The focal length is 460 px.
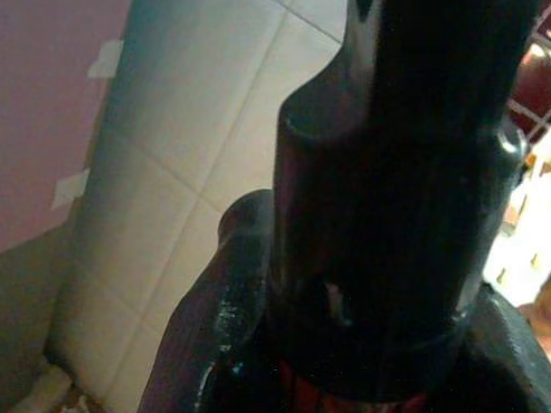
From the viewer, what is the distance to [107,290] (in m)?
0.656

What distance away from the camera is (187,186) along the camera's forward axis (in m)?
0.528

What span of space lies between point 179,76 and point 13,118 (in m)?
0.197

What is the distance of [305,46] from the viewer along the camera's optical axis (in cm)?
41.2

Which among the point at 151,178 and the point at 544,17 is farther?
the point at 151,178

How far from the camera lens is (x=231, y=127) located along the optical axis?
47.6 centimetres

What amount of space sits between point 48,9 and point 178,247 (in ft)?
1.073

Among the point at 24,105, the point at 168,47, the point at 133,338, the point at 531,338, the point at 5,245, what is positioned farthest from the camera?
the point at 133,338

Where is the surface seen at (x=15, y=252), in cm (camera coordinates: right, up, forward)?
(-23.1, -4.1, 41.6)

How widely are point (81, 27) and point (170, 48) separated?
159mm

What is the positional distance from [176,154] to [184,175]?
1.02 inches

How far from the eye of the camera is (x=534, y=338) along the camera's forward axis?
0.061m

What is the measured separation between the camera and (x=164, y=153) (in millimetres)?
525

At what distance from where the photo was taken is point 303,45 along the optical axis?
0.413 m

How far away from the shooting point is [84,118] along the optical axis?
1.260ft

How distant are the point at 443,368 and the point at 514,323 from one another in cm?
1.3

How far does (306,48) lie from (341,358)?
39.4cm

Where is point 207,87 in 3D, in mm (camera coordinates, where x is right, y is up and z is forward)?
(-70, 123, 472)

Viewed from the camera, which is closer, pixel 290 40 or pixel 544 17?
pixel 544 17

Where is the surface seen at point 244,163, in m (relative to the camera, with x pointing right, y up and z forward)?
(-0.033, 0.045, 0.484)

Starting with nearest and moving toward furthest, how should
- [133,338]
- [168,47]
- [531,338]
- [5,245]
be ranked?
1. [531,338]
2. [5,245]
3. [168,47]
4. [133,338]

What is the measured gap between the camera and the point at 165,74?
488mm
